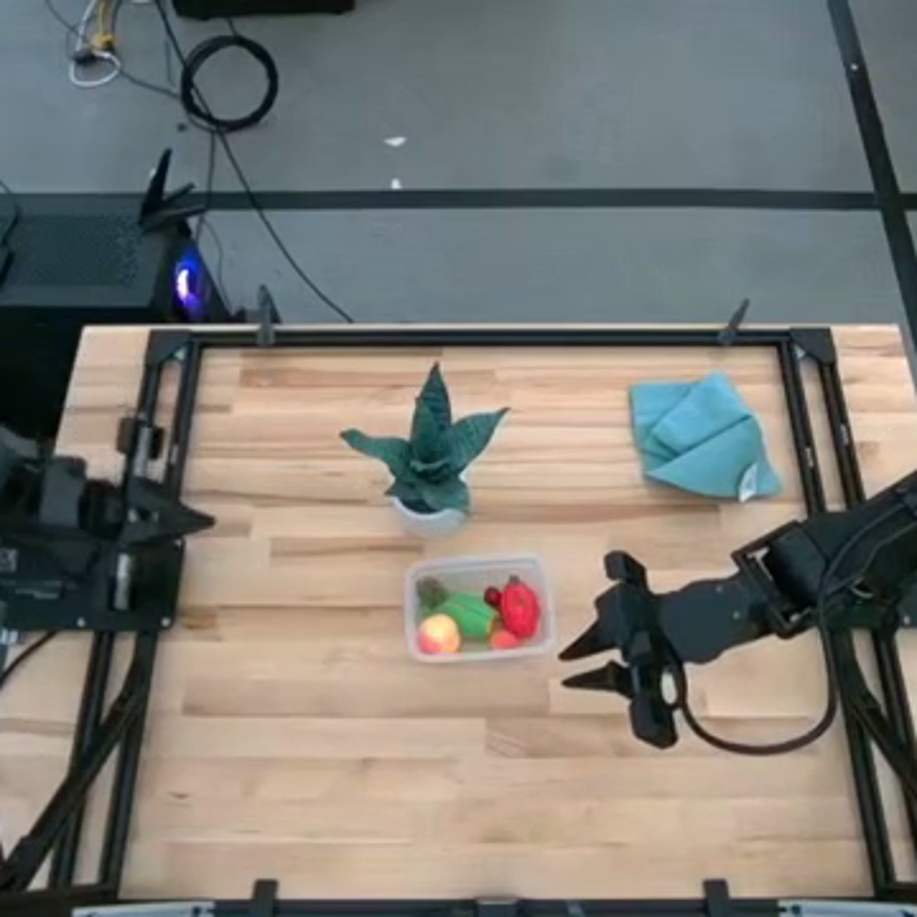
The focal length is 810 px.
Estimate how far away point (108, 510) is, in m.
0.749
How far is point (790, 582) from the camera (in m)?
0.666
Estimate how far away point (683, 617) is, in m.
0.630
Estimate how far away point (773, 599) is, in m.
0.652
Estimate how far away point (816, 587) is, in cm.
65.3
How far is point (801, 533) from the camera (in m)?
0.668
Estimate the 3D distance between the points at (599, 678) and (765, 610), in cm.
17.3
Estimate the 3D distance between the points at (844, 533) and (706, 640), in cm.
15.3
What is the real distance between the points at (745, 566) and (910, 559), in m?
0.330
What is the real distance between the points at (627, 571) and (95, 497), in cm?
49.4
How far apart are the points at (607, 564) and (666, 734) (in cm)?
16.6
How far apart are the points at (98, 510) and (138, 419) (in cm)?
9.0
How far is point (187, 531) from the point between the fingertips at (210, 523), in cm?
2.1
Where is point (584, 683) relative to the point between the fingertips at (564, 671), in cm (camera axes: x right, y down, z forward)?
1.6, 0.3, -3.2
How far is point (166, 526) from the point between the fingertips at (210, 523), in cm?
3.8
